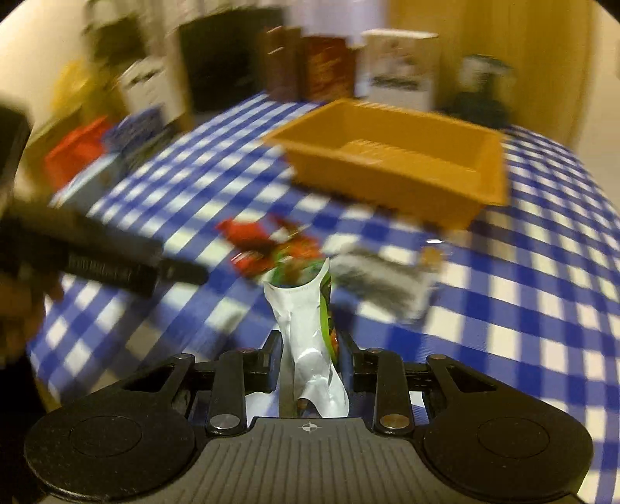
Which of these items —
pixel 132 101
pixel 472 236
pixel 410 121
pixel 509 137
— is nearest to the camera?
pixel 472 236

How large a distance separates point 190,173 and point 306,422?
42.0 cm

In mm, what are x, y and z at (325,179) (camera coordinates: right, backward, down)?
(18, -324, -103)

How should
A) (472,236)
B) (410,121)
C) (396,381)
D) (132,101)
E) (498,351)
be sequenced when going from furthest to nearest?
(132,101), (410,121), (472,236), (498,351), (396,381)

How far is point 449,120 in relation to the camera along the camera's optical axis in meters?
0.344

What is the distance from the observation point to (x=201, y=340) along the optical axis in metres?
0.210

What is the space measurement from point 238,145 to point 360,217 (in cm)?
27.4

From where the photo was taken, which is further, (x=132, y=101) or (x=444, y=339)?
(x=132, y=101)

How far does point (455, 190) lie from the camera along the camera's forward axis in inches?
8.70

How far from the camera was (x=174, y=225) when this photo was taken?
31.0cm

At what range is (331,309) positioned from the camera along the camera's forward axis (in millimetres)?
223

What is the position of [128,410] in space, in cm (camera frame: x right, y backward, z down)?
(-4.3, -5.3, 3.4)

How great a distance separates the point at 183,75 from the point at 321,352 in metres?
1.107

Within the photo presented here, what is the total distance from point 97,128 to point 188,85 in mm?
449

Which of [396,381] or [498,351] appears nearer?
[396,381]

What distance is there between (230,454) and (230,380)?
29mm

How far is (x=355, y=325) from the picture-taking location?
0.212 m

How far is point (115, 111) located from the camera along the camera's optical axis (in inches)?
46.78

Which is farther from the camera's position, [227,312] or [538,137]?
[538,137]

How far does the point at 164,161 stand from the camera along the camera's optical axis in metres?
0.438

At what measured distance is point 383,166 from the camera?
0.250 meters

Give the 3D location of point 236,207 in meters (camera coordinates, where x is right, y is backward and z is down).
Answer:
(-0.085, -0.327, -0.071)

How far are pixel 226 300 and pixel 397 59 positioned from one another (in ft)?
1.704
